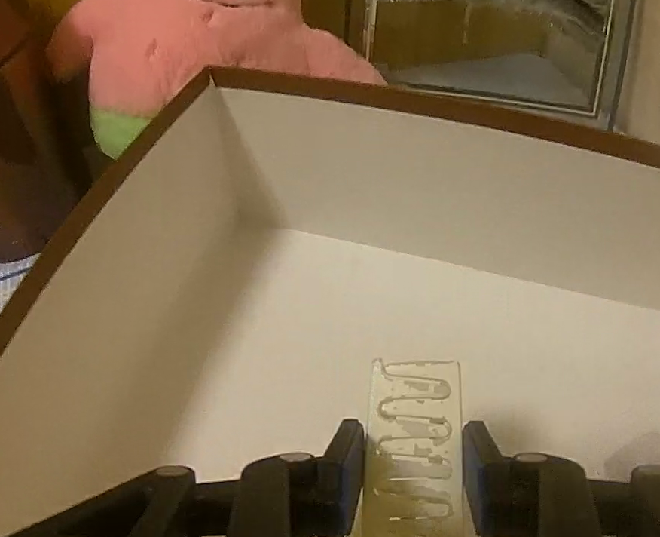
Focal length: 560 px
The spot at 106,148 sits 35.5 cm from the camera.
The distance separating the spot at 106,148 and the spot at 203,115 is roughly 10.6 cm.
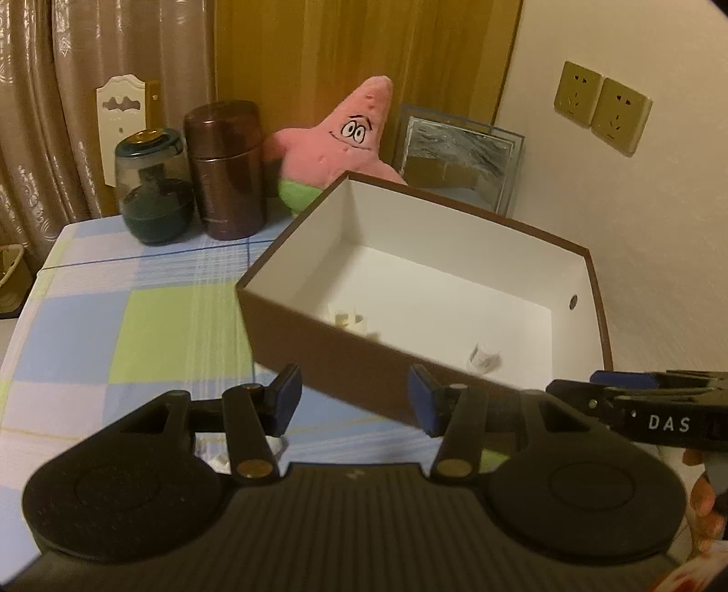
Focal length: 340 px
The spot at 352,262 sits 47.3 cm from the camera.
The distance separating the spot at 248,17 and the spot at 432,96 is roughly 33.0 cm.
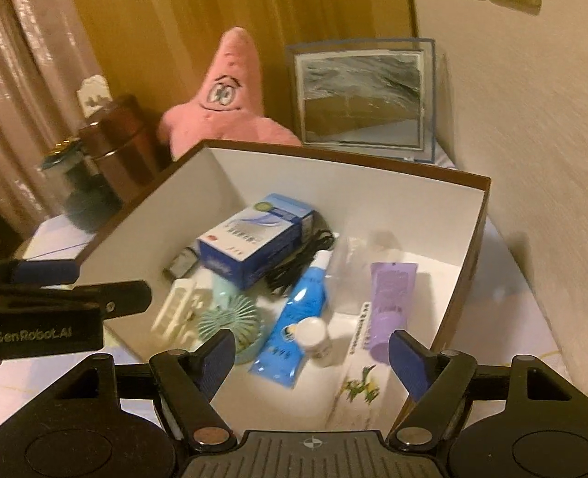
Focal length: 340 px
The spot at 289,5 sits 42.1 cm from the camera.
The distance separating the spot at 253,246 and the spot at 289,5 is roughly 35.9 cm.
